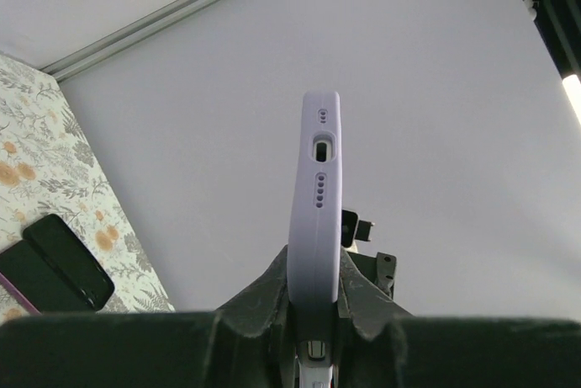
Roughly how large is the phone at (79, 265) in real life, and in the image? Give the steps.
True size ≈ 15.2 cm
Edges: (36, 221), (109, 296)
Size in pixels = √((109 − 36)² + (296 − 221)²) = 105 px
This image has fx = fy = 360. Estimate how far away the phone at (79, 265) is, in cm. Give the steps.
Distance from the camera = focal length × true size / size in pixels = 360 × 15.2 / 105 = 52.1 cm
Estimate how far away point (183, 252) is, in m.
0.77
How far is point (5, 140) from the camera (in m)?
0.52
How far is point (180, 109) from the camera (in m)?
0.76
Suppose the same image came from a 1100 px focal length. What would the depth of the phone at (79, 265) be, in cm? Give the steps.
Distance from the camera = focal length × true size / size in pixels = 1100 × 15.2 / 105 = 159.2 cm
